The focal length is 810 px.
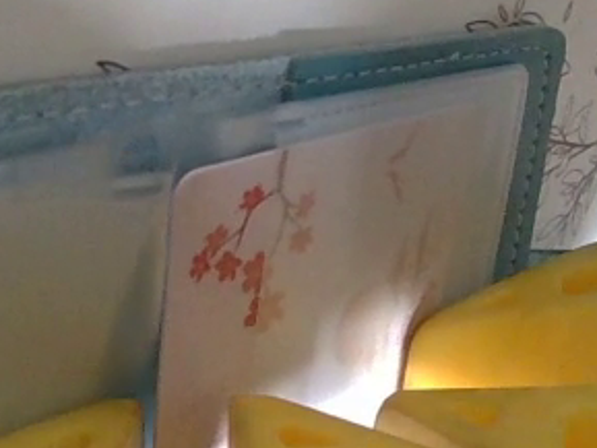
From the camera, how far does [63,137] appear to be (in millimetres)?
76

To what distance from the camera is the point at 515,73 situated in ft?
0.421

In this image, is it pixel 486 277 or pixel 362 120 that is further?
pixel 486 277

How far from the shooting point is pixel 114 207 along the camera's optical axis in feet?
0.271

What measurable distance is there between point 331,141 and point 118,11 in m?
0.035

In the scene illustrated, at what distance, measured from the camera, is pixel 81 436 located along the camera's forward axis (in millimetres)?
79

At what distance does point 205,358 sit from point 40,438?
0.085 feet

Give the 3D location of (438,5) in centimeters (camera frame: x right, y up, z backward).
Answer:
(1.9, 3.0, -11.1)

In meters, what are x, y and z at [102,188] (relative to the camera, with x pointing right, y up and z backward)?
(-0.020, 0.004, -0.081)

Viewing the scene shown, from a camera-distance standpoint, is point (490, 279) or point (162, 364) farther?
point (490, 279)

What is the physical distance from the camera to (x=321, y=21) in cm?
9.7

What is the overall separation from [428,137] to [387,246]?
1.6 centimetres

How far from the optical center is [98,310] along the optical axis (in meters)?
0.086

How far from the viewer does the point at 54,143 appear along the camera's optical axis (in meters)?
0.075

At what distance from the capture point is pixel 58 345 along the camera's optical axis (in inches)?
3.31

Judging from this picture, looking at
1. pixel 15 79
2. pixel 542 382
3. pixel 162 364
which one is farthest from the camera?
pixel 542 382

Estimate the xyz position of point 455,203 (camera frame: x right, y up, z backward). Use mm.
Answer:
(23, 3, -126)

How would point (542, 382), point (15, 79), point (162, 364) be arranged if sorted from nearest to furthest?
point (15, 79) → point (162, 364) → point (542, 382)

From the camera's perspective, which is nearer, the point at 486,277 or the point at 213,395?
the point at 213,395

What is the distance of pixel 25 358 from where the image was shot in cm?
8.2

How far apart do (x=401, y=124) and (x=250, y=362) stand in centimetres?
3.7

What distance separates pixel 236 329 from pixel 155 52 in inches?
1.45
